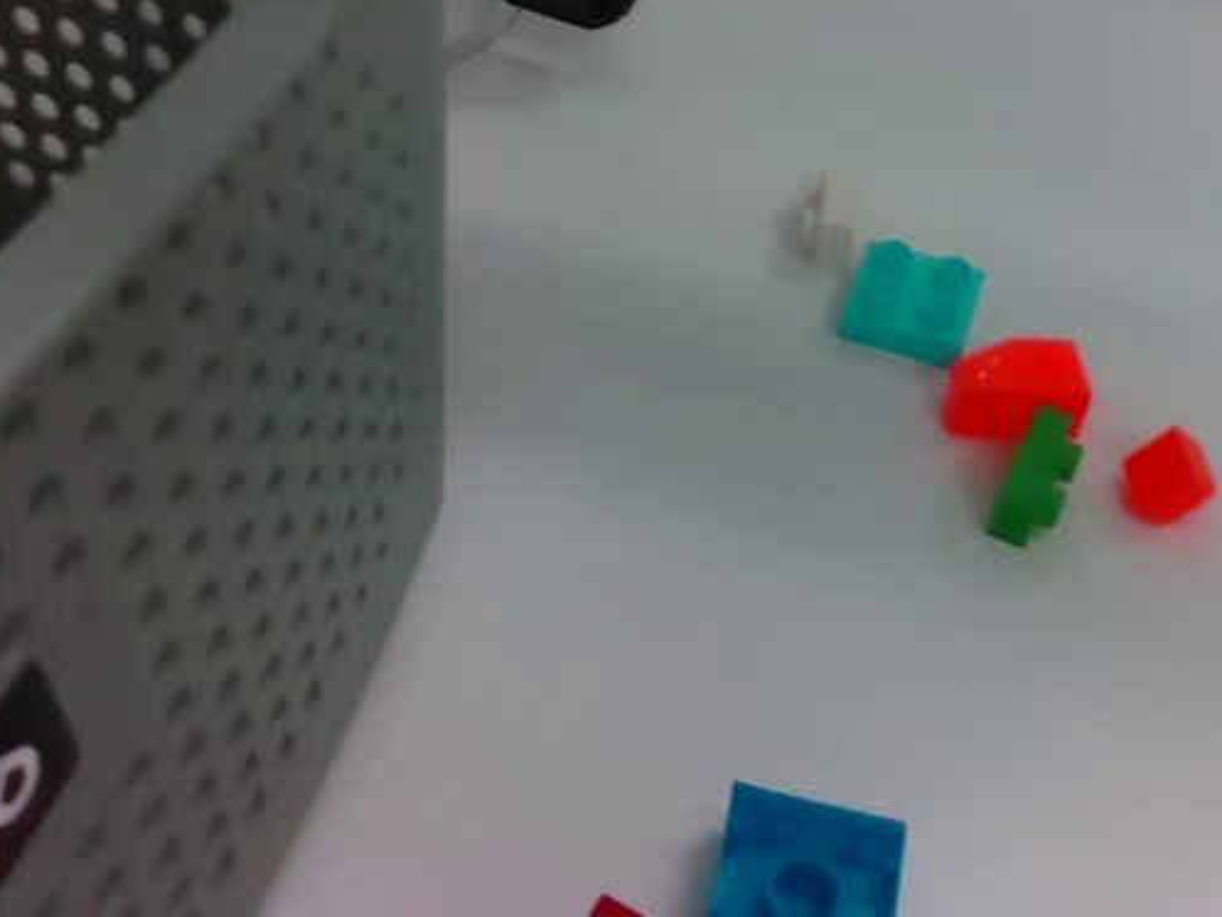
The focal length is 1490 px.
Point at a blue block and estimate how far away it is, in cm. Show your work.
Location: (812, 856)
Edge pixels: (721, 848), (900, 878)
Span in the image = √((900 - 721)² + (878 - 848)²) = 181 px
Actual span ≈ 3.1 cm
Distance = focal length · actual span / span in the image = 1490 · 3.1 / 181 = 25.5 cm
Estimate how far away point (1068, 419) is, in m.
0.338
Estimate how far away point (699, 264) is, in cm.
38.9
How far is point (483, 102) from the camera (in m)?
0.433
